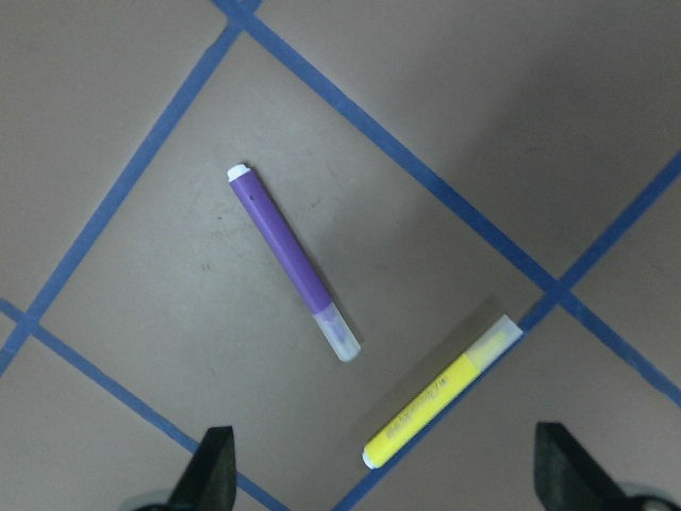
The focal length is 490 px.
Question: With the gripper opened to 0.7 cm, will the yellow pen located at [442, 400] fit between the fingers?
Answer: no

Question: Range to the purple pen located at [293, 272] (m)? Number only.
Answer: 0.29

